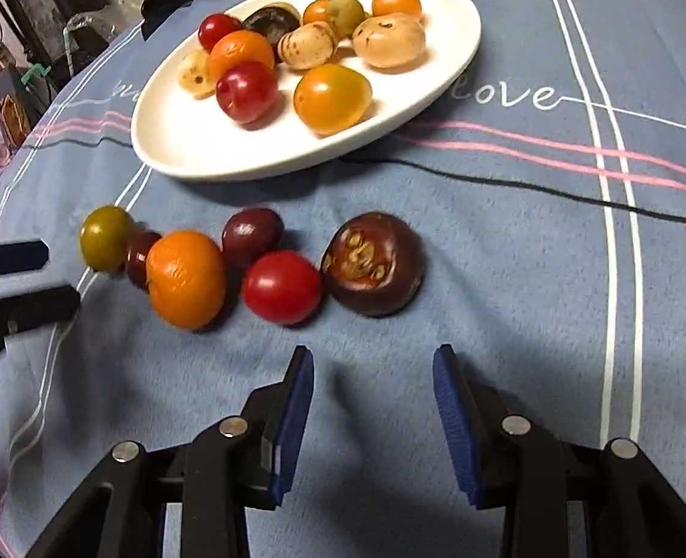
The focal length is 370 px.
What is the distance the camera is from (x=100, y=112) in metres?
0.327

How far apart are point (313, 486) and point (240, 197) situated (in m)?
0.153

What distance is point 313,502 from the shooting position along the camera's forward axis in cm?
12.2

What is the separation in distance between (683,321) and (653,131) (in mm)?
110

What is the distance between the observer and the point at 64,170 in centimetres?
29.0

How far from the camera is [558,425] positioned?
0.110 metres

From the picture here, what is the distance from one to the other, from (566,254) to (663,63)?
19.4 centimetres

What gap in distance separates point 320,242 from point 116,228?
0.126 meters

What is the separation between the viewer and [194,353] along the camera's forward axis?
0.164 m

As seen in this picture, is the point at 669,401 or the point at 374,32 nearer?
the point at 669,401

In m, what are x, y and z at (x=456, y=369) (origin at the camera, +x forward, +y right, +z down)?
(0.102, 0.032, 0.026)

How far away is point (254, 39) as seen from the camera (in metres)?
0.204

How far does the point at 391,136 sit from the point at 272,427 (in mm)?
159

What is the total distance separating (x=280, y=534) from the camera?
119mm

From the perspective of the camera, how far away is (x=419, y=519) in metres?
0.110

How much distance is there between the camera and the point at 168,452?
7.8 cm

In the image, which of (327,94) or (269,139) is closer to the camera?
(327,94)

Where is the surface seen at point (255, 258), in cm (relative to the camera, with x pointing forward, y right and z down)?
(15.4, -3.7, -0.8)

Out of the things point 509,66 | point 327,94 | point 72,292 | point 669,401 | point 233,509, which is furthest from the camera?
point 509,66

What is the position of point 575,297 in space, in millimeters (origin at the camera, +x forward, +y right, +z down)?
(127, 92, 8)

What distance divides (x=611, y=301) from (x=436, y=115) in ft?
0.434

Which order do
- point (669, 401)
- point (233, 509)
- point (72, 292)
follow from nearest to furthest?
point (233, 509) → point (669, 401) → point (72, 292)

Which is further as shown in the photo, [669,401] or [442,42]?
[442,42]
